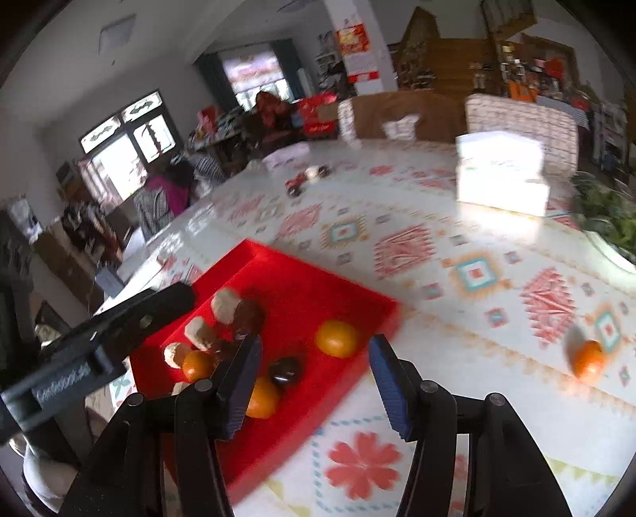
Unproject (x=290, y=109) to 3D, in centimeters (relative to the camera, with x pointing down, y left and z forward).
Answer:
(-240.7, 34.5, 295.9)

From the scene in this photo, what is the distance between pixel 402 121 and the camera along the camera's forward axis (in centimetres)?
68.6

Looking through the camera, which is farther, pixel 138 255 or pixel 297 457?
pixel 138 255

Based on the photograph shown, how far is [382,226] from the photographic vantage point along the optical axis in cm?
31.3

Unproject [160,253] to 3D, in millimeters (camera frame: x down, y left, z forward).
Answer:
(-50, 371, 507)

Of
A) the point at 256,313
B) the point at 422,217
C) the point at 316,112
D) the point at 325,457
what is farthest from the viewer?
the point at 316,112

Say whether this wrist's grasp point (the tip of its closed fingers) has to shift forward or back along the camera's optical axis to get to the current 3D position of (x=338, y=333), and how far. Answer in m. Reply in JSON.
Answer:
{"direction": "forward", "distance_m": 0.056}

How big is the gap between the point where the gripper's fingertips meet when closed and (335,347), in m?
0.06

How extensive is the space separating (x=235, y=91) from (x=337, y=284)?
611.2 cm

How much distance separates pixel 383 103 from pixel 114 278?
948 mm

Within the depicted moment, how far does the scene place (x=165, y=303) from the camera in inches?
4.25

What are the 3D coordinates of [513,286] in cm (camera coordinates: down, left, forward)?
(1.2, -19.8, 18.3)

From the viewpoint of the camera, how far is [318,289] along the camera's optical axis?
0.852 ft

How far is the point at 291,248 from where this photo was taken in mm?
337

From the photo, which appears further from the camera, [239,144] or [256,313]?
[239,144]

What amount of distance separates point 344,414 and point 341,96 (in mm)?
2946

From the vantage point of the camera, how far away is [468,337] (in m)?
0.17

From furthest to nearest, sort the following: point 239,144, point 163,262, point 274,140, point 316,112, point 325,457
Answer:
point 239,144
point 274,140
point 316,112
point 163,262
point 325,457

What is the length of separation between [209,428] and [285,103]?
3.82 meters

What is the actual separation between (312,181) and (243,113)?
11.431 feet

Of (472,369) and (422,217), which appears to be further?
(422,217)

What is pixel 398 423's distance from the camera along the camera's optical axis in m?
0.07

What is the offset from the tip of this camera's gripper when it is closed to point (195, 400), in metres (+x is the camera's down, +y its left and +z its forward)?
(0.004, 0.039, -0.065)

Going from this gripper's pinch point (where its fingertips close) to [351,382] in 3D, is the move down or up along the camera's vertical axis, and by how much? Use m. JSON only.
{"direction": "down", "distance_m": 0.044}

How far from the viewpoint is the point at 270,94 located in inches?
108.34

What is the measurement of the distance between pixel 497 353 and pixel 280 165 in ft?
2.30

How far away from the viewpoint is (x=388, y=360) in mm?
92
